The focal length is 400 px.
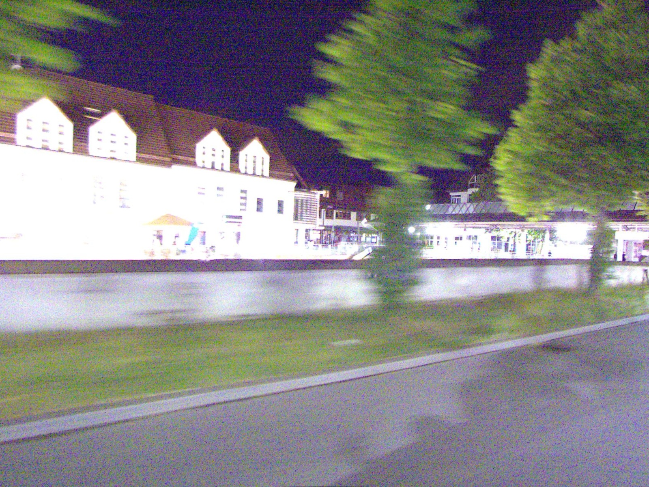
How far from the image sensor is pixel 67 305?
5512 mm

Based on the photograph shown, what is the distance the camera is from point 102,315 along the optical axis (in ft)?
18.7

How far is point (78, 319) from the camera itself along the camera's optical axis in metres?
5.54

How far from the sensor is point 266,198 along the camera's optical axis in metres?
38.6

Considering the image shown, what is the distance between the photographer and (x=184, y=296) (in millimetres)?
6254

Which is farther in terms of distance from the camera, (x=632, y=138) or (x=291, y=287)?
(x=632, y=138)

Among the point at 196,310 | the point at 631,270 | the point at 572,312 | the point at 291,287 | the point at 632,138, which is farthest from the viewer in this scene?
the point at 631,270

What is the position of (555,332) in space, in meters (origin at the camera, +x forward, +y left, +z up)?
(6.89, -4.01, -1.49)

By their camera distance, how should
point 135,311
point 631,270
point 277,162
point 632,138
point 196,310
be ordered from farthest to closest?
point 277,162
point 631,270
point 632,138
point 196,310
point 135,311

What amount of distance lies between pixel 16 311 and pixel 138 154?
28.1 metres

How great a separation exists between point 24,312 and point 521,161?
36.9 ft

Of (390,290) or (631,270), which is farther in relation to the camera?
(631,270)

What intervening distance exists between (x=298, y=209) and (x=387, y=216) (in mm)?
34492

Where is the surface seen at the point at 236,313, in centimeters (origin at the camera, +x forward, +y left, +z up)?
(669, 148, -112)

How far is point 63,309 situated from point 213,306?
2051 millimetres

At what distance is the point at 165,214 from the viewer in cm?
2729

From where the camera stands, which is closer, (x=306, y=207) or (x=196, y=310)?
(x=196, y=310)

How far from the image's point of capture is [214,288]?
6522mm

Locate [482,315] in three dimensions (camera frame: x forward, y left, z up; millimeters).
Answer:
(7427, -2958, -1291)

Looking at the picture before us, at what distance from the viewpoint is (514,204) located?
37.3ft

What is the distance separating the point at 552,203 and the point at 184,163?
2883 cm

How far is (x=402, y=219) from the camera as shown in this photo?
248 inches

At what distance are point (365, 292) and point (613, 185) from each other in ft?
22.6
